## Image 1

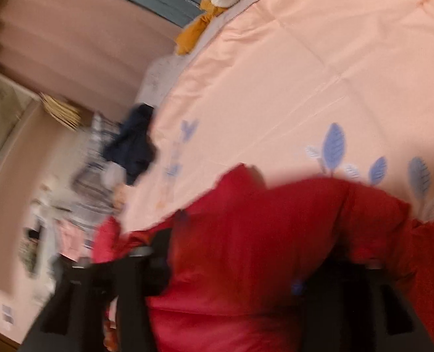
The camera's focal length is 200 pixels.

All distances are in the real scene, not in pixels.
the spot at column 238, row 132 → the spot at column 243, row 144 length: 2.9 cm.
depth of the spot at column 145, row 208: 57.1 cm.
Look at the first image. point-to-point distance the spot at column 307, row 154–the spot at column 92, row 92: 170.3 cm.
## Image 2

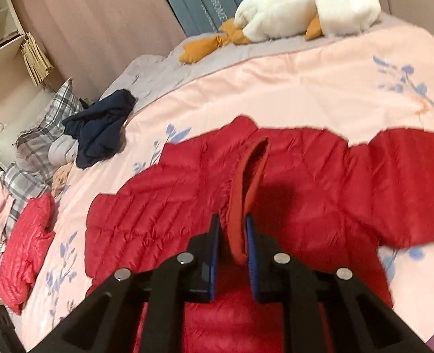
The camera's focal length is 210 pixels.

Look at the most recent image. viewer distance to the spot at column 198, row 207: 28.8 cm.
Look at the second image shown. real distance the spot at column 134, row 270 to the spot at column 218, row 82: 45.3 cm.
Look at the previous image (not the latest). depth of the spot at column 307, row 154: 18.1 cm.
